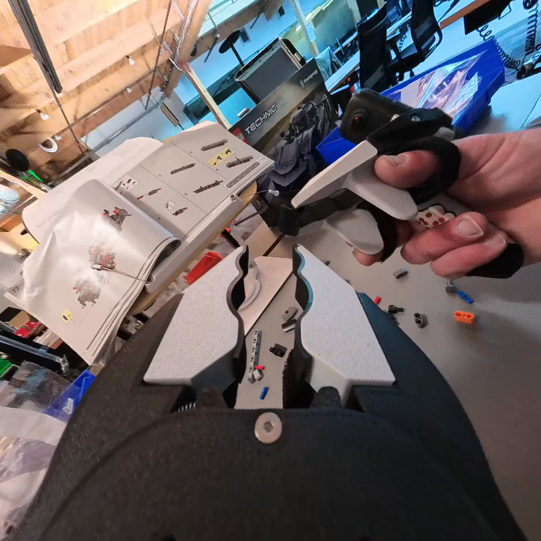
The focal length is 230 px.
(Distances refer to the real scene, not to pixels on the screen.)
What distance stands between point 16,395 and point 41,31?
499.6cm

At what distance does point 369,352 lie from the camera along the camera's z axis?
7.0cm

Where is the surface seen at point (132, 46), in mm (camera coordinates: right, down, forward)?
(-2668, -4324, 4373)

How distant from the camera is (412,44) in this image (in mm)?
2317

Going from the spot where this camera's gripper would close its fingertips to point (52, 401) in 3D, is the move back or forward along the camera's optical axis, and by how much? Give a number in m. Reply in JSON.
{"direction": "forward", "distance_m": 0.190}

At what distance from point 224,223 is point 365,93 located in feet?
0.86

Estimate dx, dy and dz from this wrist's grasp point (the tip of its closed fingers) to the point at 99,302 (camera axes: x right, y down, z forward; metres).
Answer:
(-0.253, 0.063, 0.184)

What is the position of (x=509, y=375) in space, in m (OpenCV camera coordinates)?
(0.191, 0.084, 0.181)

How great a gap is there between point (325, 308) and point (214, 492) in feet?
0.20

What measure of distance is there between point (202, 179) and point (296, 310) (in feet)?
0.95

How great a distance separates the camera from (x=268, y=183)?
1.914 feet

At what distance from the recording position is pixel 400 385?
0.201ft

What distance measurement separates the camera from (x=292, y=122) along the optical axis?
1.975 ft

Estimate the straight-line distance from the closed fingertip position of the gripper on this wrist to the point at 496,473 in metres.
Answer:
0.22

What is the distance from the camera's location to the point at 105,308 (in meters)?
0.33

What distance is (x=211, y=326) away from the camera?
78mm

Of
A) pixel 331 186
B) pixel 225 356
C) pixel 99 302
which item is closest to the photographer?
pixel 225 356

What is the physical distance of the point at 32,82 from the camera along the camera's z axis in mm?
3706

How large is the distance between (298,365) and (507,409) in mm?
207

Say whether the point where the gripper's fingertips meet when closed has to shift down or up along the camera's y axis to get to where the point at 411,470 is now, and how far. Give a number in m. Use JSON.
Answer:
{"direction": "down", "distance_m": 0.053}

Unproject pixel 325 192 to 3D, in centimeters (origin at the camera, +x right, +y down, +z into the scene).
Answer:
(3.5, -5.0, 14.6)

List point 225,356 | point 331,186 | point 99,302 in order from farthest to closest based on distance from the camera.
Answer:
point 99,302 > point 331,186 > point 225,356

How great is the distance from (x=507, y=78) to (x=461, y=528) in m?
2.85

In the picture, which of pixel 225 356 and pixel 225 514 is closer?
pixel 225 514

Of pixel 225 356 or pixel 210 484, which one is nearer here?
pixel 210 484

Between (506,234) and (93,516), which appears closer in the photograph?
(93,516)

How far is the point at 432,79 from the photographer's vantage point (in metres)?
0.46
